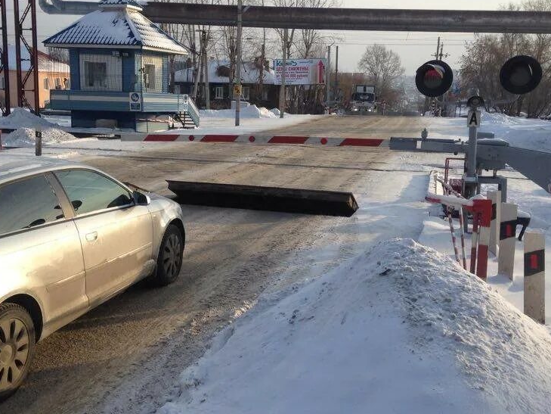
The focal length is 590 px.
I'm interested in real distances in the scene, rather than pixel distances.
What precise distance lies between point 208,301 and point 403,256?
240 cm

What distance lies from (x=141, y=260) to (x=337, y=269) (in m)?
1.94

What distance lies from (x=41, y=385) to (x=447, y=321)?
283 cm

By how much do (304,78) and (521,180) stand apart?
2024 inches

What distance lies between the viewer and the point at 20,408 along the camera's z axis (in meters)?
3.88

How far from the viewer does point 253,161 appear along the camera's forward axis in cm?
1735

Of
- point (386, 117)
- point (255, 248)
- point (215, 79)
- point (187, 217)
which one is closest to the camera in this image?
point (255, 248)

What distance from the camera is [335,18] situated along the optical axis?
37.1m

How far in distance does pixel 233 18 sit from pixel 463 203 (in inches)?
1308

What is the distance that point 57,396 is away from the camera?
4047mm

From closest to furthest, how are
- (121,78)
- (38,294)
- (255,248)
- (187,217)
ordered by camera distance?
(38,294) < (255,248) < (187,217) < (121,78)

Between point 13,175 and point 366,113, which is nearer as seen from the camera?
point 13,175

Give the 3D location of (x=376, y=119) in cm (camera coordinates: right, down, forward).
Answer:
(845, -740, 5013)

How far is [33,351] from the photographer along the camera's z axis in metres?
4.16

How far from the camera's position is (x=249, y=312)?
17.4 feet

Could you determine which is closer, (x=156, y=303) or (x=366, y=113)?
(x=156, y=303)

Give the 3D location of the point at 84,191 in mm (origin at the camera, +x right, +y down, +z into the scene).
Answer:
(-1648, -130, 5006)

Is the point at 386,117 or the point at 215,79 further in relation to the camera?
the point at 215,79

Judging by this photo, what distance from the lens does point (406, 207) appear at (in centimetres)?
1094

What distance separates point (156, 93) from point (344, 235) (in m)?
21.9

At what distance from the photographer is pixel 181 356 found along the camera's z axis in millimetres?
4669

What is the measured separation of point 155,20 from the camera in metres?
37.7

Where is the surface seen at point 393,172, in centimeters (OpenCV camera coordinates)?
(313, -91, 1590)
